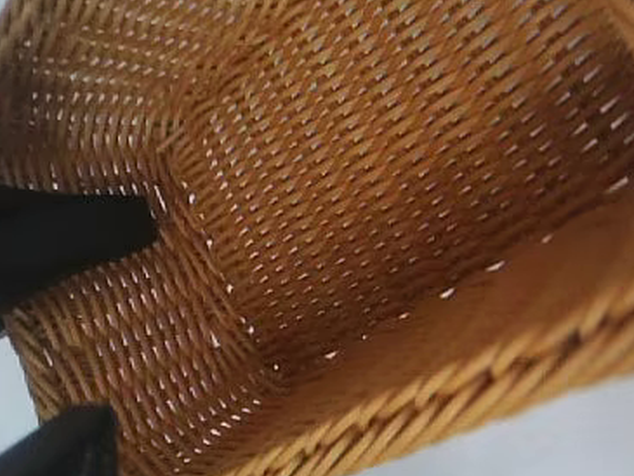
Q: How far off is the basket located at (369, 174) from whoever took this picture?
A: It's about 0.367 m away.
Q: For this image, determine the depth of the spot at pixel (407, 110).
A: Approximately 0.351 m.
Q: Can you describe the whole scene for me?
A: The photo looks closely into an empty brown woven basket with a thick braided rim. Two dark gripper fingers show at the left side, and a pale surface is visible around the edges.
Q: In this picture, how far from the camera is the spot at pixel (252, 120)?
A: Looks like 0.400 m.
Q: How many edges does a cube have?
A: Twelve edges
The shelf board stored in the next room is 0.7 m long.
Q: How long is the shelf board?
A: The shelf board is 0.7 m long.
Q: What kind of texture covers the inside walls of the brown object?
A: It has a tight woven texture with rows of small gaps that let light through.
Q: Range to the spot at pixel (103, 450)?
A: It's roughly 0.117 m from the lens.
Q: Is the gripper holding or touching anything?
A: One dark finger reaches over the inside of the brown woven container, but nothing can be seen held between the fingers.
